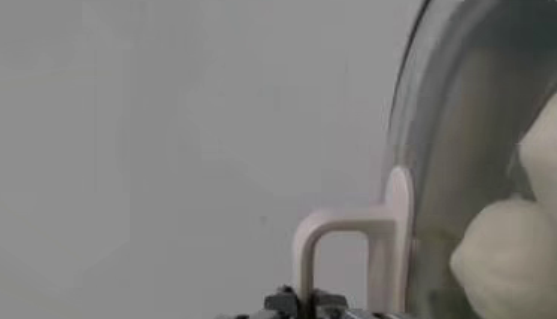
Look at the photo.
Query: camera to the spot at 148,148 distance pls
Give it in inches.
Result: 21.6
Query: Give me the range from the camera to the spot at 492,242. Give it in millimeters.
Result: 270
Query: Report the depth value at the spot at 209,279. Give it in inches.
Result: 22.4
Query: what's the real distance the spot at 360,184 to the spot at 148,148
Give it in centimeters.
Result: 24.0
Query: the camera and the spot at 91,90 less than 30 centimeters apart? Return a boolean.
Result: false
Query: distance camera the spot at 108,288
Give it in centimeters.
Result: 57.2
